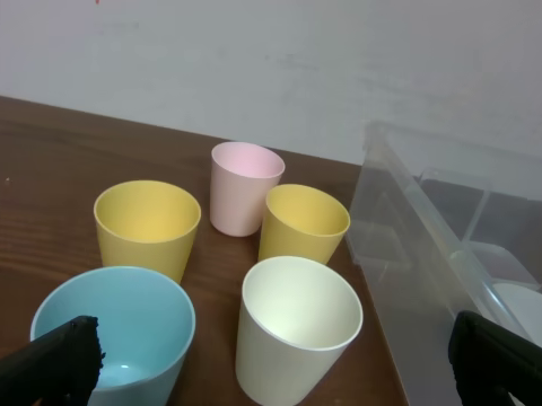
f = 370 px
Prompt: What's the distance to the cups located at (268, 367) from the camera position? Answer in a sentence.
Response: The depth at the cups located at (268, 367) is 22 cm.

Prompt: between pixel (425, 360) and pixel (396, 200) which is further from camera
Answer in a sentence.
Response: Seen from the camera, of pixel (425, 360) and pixel (396, 200) the further one is pixel (396, 200).

Prompt: What's the z-distance of pixel (424, 208) from the camera? Answer in a sentence.
Response: The depth of pixel (424, 208) is 25 cm.

Prompt: Is pixel (23, 89) at less than 84 cm from the camera?
Response: Yes.

Prompt: What's the camera's distance to pixel (7, 72)? Answer in a sentence.
Response: Pixel (7, 72) has a depth from the camera of 52 cm.

